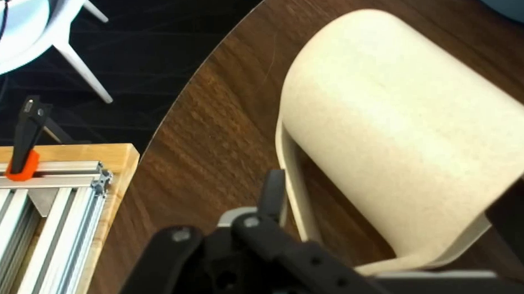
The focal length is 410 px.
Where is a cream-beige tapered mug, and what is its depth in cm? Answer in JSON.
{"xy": [423, 141], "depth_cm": 14.0}
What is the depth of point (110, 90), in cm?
164.9
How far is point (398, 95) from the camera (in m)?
0.150
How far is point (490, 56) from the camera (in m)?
0.256
